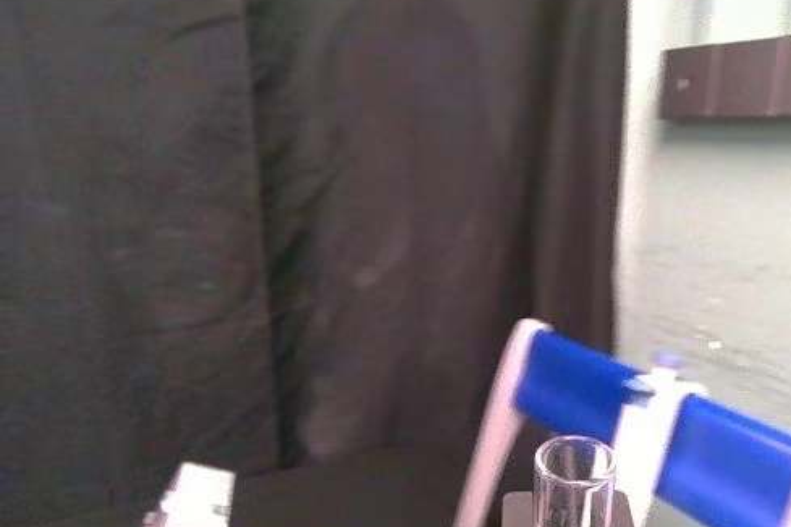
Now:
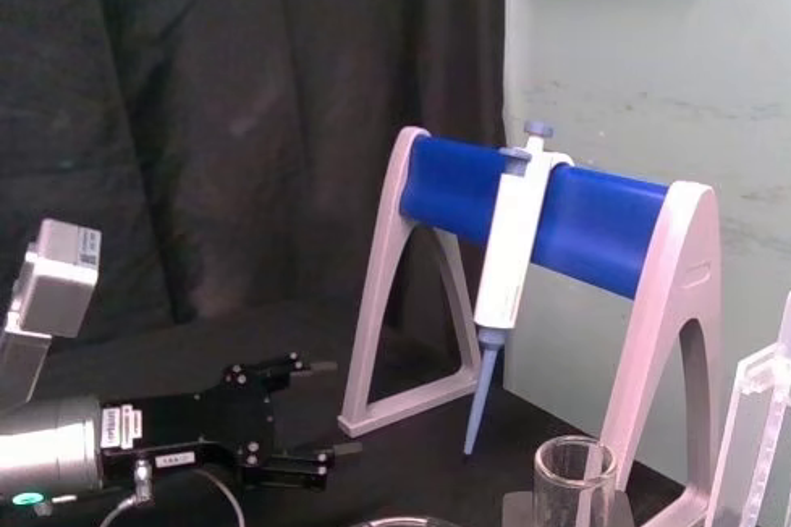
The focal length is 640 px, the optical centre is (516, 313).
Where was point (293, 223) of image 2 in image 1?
[403, 374]
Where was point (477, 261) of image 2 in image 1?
hidden
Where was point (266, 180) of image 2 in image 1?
[381, 333]
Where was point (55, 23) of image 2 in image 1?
[218, 200]
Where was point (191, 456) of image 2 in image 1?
out of view
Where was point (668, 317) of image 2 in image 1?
out of view
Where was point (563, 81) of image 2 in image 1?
[678, 246]
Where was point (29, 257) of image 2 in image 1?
[164, 505]
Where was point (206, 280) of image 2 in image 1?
[315, 426]
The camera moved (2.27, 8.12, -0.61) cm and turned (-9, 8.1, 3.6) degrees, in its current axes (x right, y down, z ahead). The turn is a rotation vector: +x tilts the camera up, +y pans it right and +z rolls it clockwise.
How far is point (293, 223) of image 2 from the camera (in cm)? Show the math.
In image 1: (403, 374)
Lens distortion: small
Corrected for the turn = (403, 374) rotated by (9, -8.1, -3.6) degrees = (308, 284)
Shift in y = 284 − 223 = 61 px
Pixels from centre = 284 − 313 = -29 px
Depth = (focal length × move down − pixels from centre × move ahead) ÷ shift = (640 × 8.12 − (-29) × (-0.61)) ÷ 61 = (5196.8 − 17.69) ÷ 61 = 5179.11 ÷ 61 = 84.9 cm
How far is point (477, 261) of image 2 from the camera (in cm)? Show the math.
In image 1: hidden, so can't triangulate
Depth ≈ 103.0 cm
